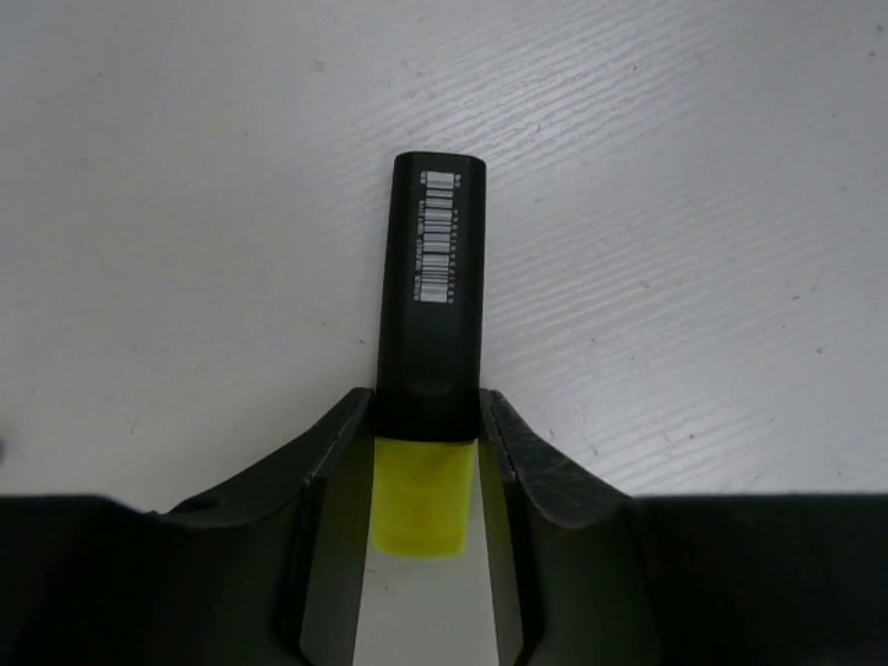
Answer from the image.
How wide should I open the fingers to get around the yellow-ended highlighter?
2.6 centimeters.
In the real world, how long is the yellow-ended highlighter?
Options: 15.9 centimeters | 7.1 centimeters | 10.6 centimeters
10.6 centimeters
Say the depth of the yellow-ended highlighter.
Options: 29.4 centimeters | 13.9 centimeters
13.9 centimeters
